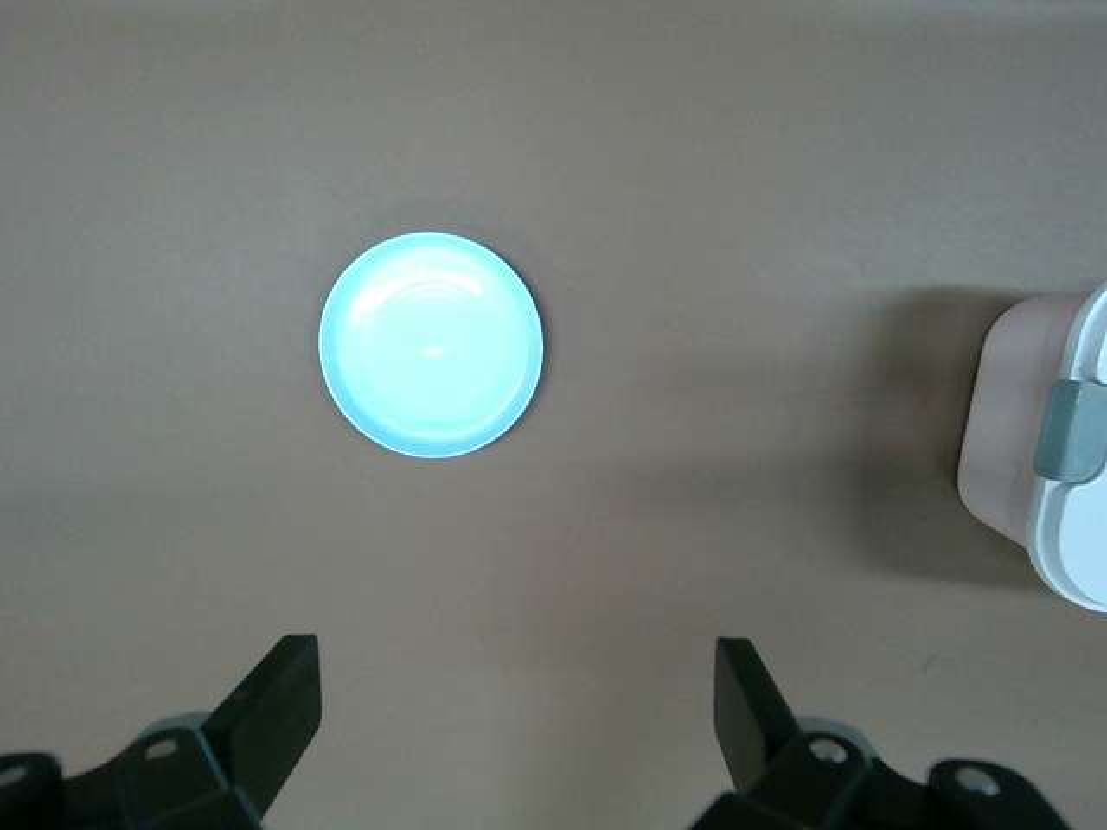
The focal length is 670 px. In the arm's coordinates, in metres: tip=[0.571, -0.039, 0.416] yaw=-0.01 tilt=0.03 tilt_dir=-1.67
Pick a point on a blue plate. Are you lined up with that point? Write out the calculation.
Blue plate: pixel (433, 327)
Where the gripper would land: (548, 438)
Offset right in the picture ~ -0.094 m
Offset up in the picture ~ 0.097 m
Picture right, in the arm's axes = (cos(yaw), sin(yaw)) = (cos(-0.01), sin(-0.01)) = (1.000, -0.010)
Picture up, in the arm's axes = (-sin(yaw), cos(yaw)) = (0.010, 1.000)
Move = offset right * picture right + offset up * picture up = -0.094 * (1.000, -0.010) + 0.097 * (0.010, 1.000) = (-0.093, 0.098) m
Target = tip + move = (0.571, -0.039) + (-0.093, 0.098) = (0.478, 0.059) m
Length of the move = sqrt((-0.093)**2 + 0.098**2) = 0.135 m
Lined up (within 0.02 m)? 0.135 >= 0.02, so no
